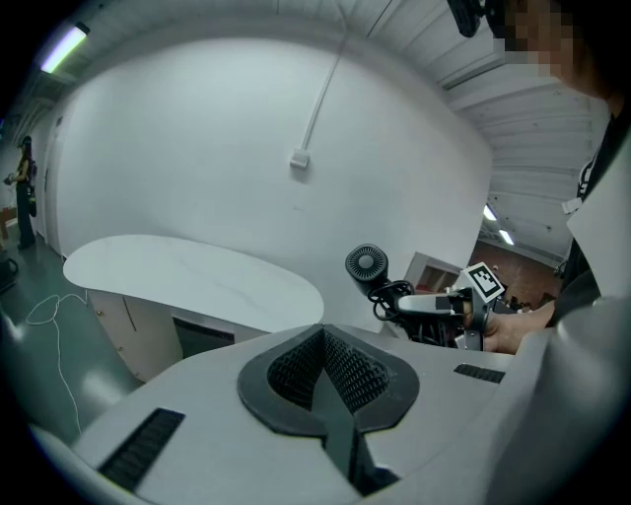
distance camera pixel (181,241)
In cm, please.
69.4 cm.

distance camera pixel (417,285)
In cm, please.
106.0 cm.

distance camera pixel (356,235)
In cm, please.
91.2 cm.

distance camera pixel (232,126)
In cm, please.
60.8 cm.

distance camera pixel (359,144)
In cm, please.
74.3 cm.

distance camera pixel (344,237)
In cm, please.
90.5 cm.

